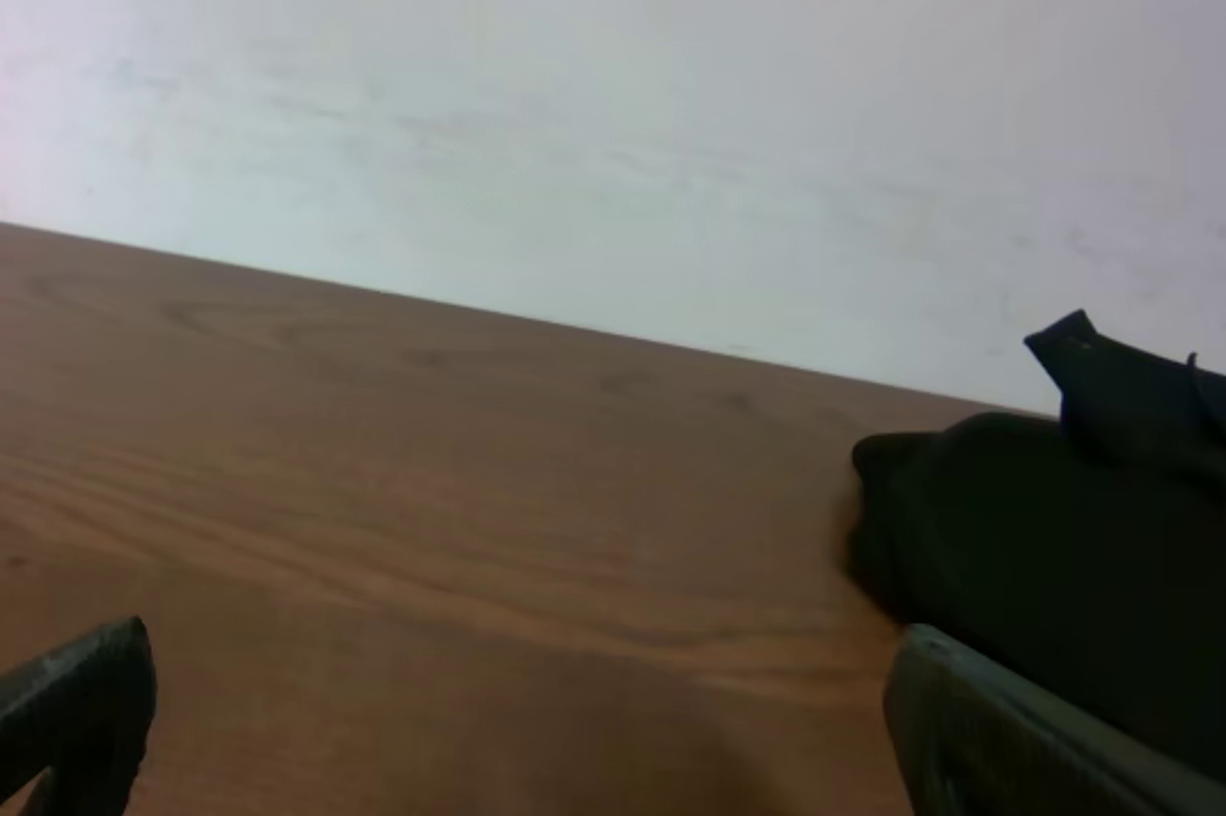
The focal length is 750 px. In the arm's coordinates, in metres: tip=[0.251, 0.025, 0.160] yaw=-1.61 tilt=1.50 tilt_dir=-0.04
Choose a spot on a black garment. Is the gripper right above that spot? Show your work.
Black garment: at (1059, 537)
Where the gripper would land: below the picture
Error right in the picture ≈ 0.217 m
Error up in the picture ≈ 0.166 m
Picture right, in the arm's axes = (cos(yaw), sin(yaw)) = (cos(-1.61), sin(-1.61)) = (-0.039, -0.999)
Picture up, in the arm's axes = (-sin(yaw), cos(yaw)) = (0.999, -0.039)
Move = error right × picture right + error up × picture up = 0.217 × (-0.039, -0.999) + 0.166 × (0.999, -0.039) = (0.157, -0.223) m
Goal = tip + move = (0.251, 0.025) + (0.157, -0.223) = (0.408, -0.198) m
Distance to move = √(0.157² + (-0.223)²) = 0.273 m
Lined up (within 0.02 m)? 0.273 ≥ 0.02, so no
